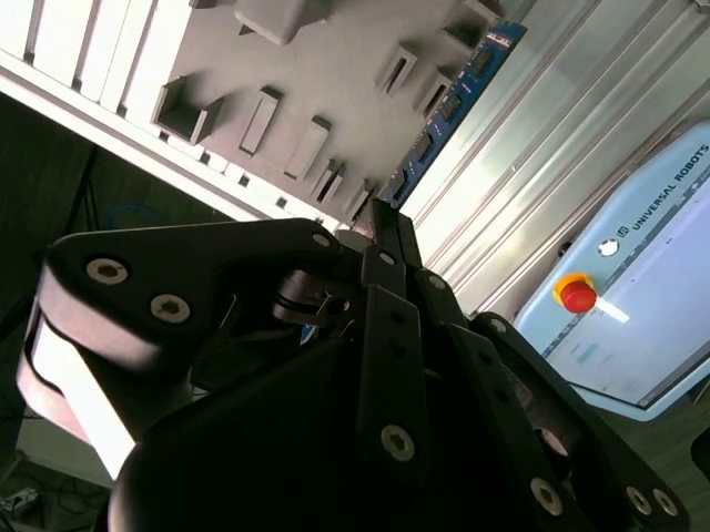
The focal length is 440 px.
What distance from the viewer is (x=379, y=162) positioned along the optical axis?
1.273 feet

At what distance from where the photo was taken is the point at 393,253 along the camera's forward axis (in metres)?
0.13

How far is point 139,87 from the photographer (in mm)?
371

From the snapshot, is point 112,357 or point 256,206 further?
point 256,206

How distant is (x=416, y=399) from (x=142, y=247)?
0.187 feet

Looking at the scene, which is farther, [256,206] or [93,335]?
[256,206]

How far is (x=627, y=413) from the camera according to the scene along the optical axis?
0.50m

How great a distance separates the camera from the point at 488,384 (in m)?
0.09

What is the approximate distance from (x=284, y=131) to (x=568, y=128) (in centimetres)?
24.2

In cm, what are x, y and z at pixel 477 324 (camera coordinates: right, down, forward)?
(3.5, 1.7, 12.3)

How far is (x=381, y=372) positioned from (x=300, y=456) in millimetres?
21

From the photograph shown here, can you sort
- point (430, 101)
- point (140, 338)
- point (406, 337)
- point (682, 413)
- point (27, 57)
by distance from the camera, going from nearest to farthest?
point (140, 338) < point (406, 337) < point (430, 101) < point (27, 57) < point (682, 413)

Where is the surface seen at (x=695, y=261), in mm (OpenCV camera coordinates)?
(311, -1, 396)

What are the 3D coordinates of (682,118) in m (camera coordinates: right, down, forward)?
(0.274, -0.120, 0.361)

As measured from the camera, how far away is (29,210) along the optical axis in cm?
138.7

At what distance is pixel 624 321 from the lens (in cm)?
43.3

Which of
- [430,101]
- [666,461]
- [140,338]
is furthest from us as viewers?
[666,461]

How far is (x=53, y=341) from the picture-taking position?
2.96 inches

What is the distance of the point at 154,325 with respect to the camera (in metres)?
0.07

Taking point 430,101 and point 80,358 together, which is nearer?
point 80,358

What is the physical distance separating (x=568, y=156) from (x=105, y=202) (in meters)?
1.35

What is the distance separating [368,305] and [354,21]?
11.93 inches

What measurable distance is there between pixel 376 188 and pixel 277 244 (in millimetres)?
308
